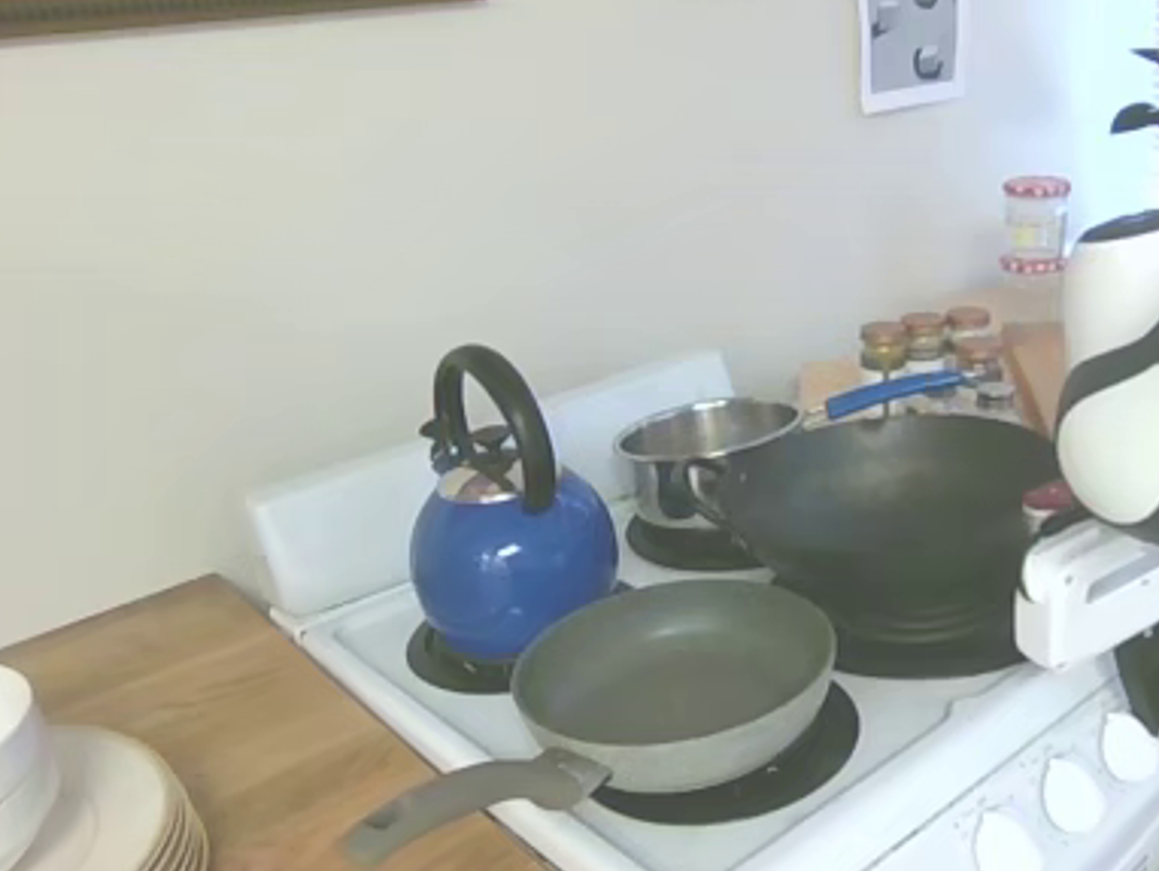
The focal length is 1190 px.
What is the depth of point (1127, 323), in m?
0.646
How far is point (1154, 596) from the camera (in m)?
0.732
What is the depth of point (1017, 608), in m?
0.718
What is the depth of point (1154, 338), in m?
0.533
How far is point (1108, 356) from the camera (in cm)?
56.2
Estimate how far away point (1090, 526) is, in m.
0.708
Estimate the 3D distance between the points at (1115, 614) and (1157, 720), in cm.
11.0
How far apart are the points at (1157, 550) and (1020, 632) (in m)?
0.098
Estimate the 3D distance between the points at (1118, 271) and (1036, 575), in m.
0.181
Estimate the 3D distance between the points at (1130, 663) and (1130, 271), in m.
0.273
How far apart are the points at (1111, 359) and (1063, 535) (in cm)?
16.9
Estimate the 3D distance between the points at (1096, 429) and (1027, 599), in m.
0.176
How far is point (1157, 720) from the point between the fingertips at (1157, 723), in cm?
2.0
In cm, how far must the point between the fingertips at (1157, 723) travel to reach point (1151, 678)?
5.3
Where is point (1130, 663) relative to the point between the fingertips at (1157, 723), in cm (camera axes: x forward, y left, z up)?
-2.7, 2.7, 4.5
